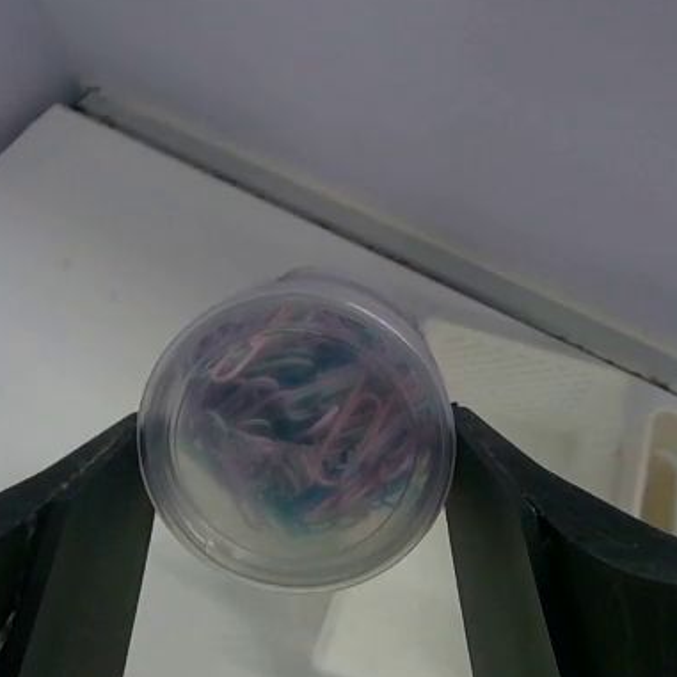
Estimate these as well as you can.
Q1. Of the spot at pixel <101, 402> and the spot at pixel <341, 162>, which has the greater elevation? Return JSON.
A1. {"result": "spot at pixel <341, 162>"}

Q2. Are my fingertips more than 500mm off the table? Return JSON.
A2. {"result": false}

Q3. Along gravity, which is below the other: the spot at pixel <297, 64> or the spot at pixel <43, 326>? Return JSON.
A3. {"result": "spot at pixel <43, 326>"}

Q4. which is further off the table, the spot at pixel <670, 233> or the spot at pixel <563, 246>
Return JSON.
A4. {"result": "spot at pixel <670, 233>"}

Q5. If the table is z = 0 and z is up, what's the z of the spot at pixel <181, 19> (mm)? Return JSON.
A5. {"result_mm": 116}

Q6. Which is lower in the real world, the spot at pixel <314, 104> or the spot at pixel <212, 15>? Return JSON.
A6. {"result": "spot at pixel <314, 104>"}

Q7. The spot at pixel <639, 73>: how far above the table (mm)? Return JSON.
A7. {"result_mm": 200}

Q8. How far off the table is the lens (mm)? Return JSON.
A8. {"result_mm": 456}

